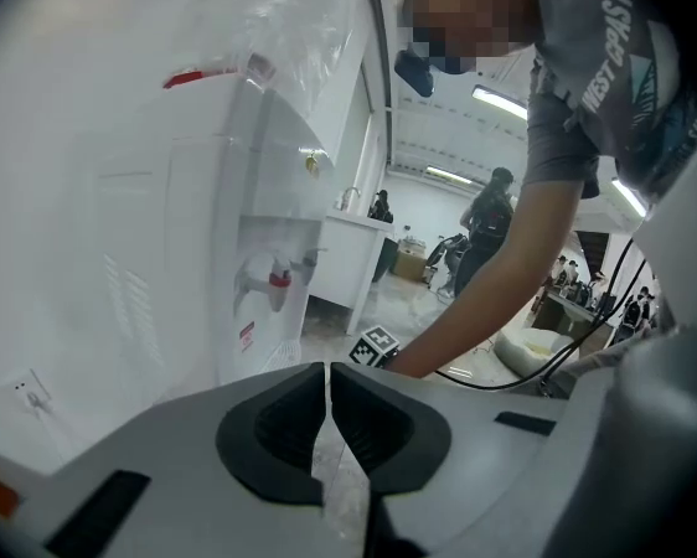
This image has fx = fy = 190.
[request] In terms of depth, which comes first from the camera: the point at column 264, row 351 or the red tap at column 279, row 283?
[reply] the red tap at column 279, row 283
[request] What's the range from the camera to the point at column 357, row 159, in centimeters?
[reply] around 243.3 cm
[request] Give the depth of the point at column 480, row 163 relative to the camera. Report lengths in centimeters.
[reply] around 333.8 cm
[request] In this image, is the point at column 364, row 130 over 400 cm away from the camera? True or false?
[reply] false
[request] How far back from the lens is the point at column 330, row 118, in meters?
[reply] around 0.899 m
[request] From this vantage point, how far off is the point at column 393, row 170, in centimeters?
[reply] around 464.9 cm
